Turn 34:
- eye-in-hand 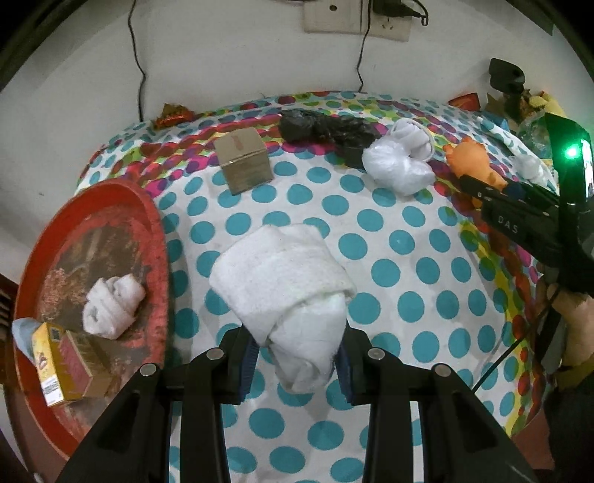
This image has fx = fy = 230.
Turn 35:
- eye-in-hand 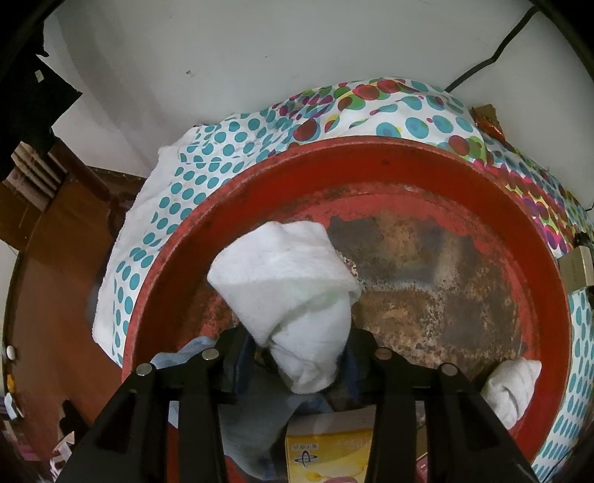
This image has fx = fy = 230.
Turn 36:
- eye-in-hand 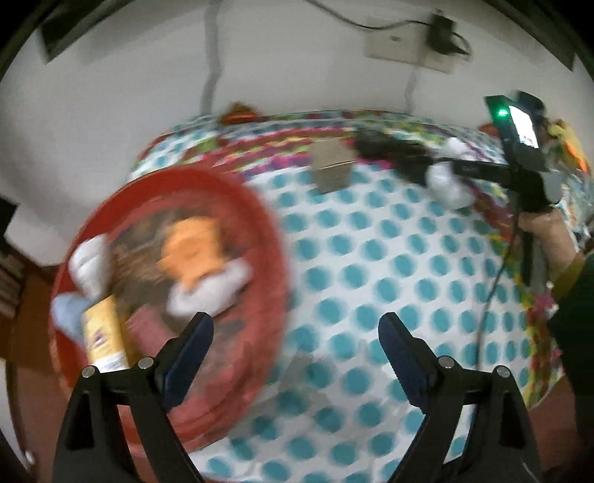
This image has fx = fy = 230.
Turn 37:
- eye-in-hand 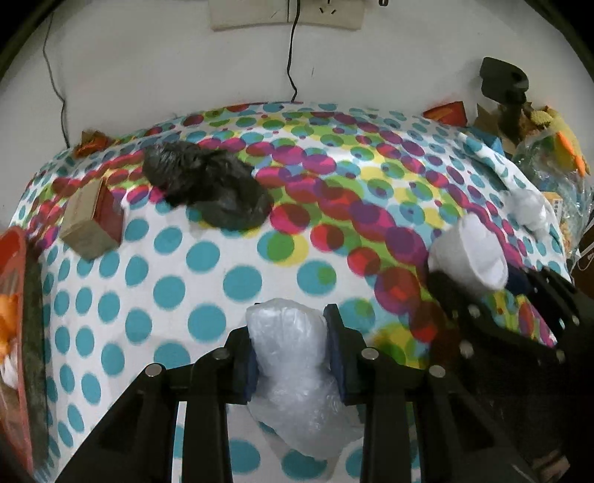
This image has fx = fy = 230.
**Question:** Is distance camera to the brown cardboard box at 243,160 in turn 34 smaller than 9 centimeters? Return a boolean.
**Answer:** false

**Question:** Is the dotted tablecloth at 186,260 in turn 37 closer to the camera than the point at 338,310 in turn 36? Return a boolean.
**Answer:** true

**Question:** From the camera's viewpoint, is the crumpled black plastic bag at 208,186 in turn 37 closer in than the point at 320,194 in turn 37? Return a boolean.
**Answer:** true

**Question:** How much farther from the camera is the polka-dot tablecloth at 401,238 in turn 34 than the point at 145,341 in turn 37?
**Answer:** 7.2 centimeters

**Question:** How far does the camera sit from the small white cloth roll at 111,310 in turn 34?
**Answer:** approximately 13.4 centimeters

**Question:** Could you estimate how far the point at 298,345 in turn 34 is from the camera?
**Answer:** approximately 8.3 centimeters

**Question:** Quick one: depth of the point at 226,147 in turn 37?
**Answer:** approximately 20.4 centimeters

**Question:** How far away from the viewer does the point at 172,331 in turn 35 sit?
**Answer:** approximately 12.2 centimeters

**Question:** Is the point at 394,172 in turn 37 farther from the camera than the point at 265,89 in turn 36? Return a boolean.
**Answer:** false

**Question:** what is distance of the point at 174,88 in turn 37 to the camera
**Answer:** approximately 20.7 centimeters

